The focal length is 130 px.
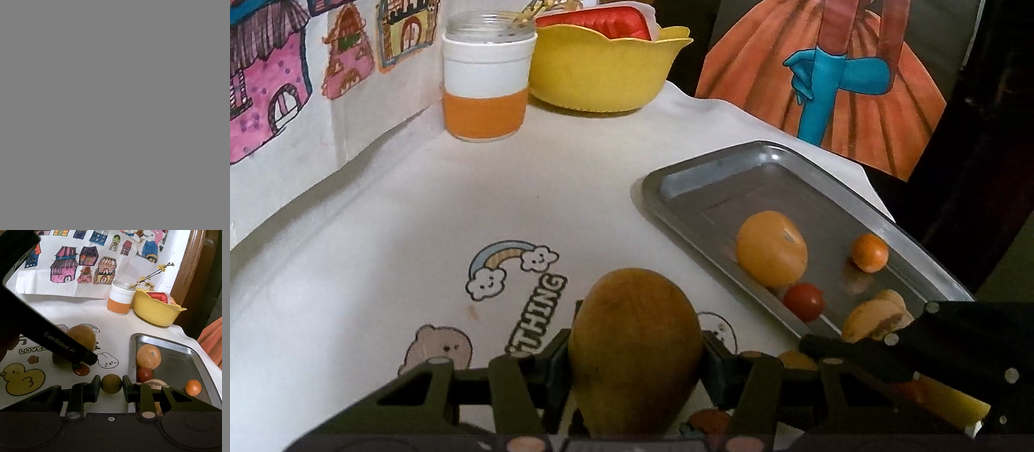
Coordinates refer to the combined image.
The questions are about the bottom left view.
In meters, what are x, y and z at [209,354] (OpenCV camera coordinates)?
(0.577, 0.071, 0.581)

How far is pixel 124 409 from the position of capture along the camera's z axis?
0.490 ft

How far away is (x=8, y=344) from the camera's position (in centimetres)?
10.3

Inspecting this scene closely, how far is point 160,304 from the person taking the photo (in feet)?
1.20

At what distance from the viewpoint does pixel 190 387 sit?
18.5cm

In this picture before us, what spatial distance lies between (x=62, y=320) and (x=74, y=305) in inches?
4.18

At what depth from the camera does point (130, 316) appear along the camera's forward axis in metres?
0.46

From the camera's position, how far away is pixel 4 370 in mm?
136

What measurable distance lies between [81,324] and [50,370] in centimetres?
16.5

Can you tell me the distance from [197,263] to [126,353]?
523 mm

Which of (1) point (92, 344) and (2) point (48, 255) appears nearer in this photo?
(1) point (92, 344)

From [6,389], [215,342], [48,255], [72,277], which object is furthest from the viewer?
[215,342]

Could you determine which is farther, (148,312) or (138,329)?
(148,312)

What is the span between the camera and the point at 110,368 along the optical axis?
0.21 m

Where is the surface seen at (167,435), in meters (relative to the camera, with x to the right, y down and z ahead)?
(0.023, 0.038, 0.038)

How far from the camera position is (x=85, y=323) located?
319 millimetres

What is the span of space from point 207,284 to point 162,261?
311 mm

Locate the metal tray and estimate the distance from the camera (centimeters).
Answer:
[193, 352], 30.5 centimeters
